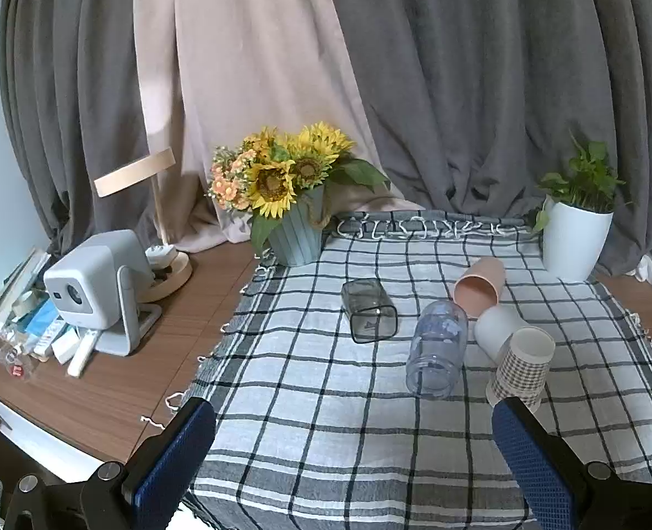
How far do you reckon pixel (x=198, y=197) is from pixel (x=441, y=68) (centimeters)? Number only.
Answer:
66.9
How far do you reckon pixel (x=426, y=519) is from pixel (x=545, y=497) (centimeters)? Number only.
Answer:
26.1
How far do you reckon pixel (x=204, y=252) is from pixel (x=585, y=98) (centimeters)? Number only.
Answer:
93.4
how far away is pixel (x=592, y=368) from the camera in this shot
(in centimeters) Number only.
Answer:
34.8
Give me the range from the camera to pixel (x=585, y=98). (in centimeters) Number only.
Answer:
45.1
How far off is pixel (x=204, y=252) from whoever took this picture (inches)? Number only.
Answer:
32.8
